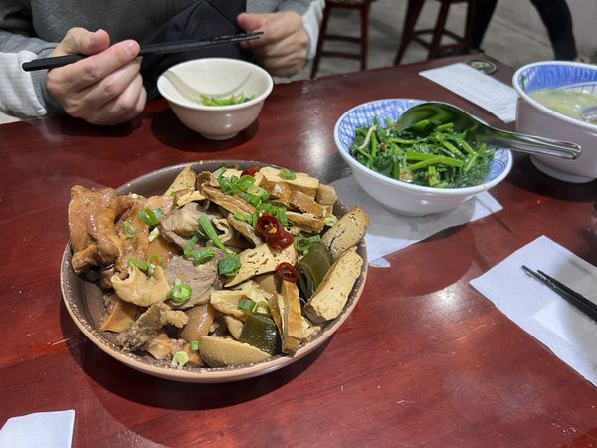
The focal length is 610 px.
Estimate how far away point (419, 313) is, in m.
0.48
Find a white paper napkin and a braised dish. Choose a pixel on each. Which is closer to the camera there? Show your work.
White paper napkin: at (408, 226), depth ~ 55.6 cm
Braised dish: at (213, 268), depth ~ 44.5 cm
Compare the depths: 44.5 < 55.6
Closer to the camera: braised dish
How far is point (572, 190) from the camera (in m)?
0.62
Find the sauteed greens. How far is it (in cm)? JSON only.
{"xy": [422, 153], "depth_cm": 57.1}
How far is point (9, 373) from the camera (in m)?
0.42
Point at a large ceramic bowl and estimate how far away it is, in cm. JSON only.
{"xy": [94, 301], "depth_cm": 44.0}
